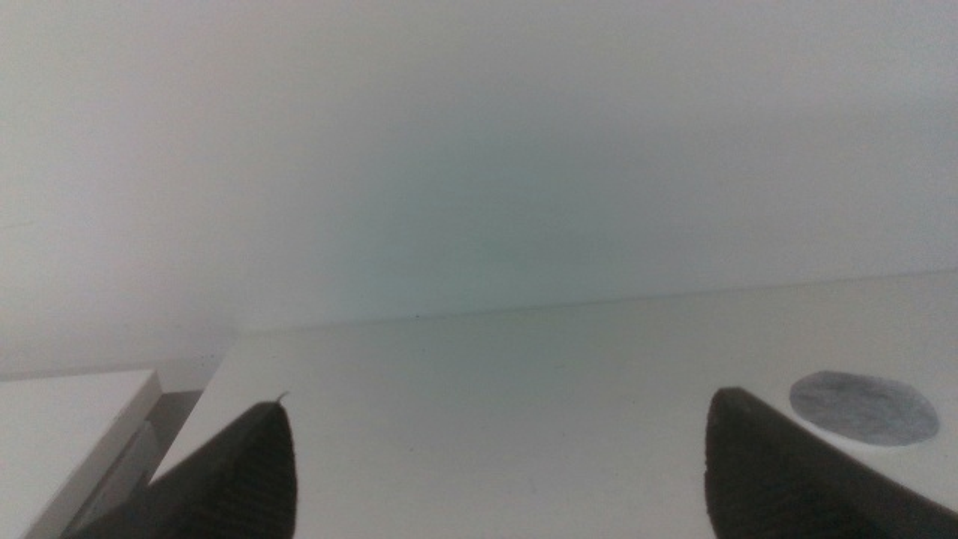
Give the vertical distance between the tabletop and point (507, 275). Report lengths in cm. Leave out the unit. 4
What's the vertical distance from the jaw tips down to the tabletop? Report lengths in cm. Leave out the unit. 21
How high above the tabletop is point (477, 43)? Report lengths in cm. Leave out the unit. 25
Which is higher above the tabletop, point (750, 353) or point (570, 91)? point (570, 91)
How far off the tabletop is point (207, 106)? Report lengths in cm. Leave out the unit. 22
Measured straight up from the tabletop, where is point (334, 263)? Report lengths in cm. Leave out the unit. 6
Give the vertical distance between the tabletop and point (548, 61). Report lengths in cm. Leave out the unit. 23
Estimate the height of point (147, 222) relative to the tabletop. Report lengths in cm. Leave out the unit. 12
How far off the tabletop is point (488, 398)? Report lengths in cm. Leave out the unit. 0
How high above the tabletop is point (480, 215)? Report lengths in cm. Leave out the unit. 10
